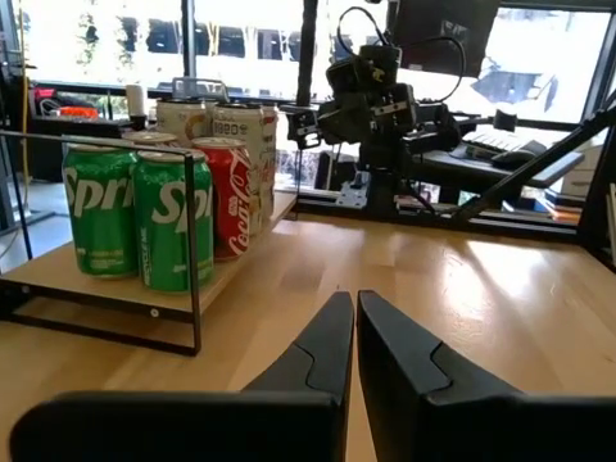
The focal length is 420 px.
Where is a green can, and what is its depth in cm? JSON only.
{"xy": [98, 167], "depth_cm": 34.6}
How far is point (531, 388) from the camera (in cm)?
35.6
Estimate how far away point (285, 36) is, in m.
3.240
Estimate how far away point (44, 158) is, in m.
3.336
